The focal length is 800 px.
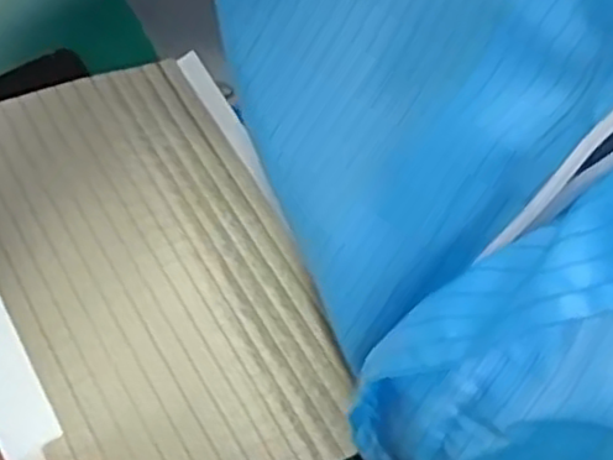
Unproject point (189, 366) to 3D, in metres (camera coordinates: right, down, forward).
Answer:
(-0.042, 0.048, 0.278)

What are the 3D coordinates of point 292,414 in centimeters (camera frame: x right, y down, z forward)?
(-0.5, 6.5, 27.9)

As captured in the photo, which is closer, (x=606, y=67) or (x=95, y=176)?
(x=606, y=67)

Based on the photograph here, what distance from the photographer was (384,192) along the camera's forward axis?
0.231 metres

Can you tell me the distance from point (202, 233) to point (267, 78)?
0.085 m

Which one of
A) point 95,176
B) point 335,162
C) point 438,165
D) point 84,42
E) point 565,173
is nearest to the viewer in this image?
point 565,173

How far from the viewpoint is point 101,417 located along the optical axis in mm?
259

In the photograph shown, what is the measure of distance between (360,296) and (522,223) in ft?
0.230

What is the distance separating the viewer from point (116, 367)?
27.0cm

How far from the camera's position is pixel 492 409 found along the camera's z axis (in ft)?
0.675

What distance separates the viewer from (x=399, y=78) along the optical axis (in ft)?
0.742

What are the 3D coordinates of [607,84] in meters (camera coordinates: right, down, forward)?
(0.063, -0.031, 0.173)

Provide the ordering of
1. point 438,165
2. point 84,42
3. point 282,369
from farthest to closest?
point 84,42 → point 282,369 → point 438,165

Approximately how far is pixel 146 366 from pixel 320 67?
0.118 m

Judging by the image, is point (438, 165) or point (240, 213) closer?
point (438, 165)

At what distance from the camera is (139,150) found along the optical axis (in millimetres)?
338

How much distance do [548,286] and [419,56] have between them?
86 millimetres

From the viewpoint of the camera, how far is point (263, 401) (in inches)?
10.97

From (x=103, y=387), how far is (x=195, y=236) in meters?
0.074

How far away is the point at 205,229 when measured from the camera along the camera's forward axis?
31.7cm

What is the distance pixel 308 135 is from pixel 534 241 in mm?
94

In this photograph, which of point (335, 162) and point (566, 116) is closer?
point (566, 116)

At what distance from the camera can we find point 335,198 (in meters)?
0.244
